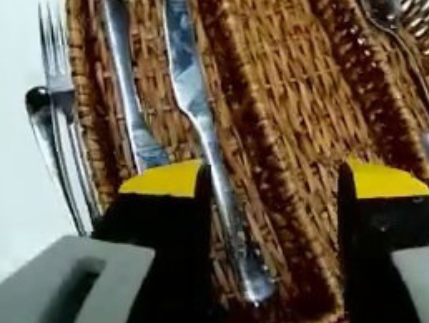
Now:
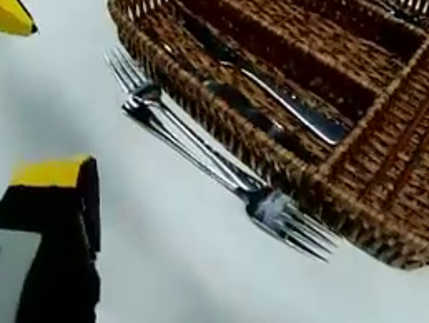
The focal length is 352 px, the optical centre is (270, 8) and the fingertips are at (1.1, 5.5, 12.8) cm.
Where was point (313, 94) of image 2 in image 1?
[267, 225]
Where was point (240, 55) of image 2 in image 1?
[211, 104]
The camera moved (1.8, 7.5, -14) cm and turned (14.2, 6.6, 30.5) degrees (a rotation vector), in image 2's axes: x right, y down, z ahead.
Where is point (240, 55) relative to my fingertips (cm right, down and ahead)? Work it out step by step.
Same point in image 1: (211, 104)
Lens distortion: small
Corrected for the turn = (211, 104) rotated by (-14.2, -6.6, -30.5) degrees = (251, 237)
Disparity in y = 237 − 55 = 182 px
Pixels from centre = 237 − 8 = 229 px
Depth = (focal length × move down − pixels from centre × move ahead) ÷ disparity = (352 × 7.5 − 229 × (-14)) ÷ 182 = (2640 − (-3206)) ÷ 182 = 5846 ÷ 182 = 32.1 cm
Right of the camera = (x − centre x) × depth ÷ focal length = (240 − 270) × 32.1 ÷ 352 = -2.7 cm
Down from the camera = (y − centre y) × depth ÷ focal length = (55 − 8) × 32.1 ÷ 352 = 4.3 cm
Offset = (right, down, depth) − fingertips = (-2.7, 4.3, 32.1) − (1.1, 5.5, 12.8) = (-3.8, -1.2, 19.3) cm
Between the fingers? no
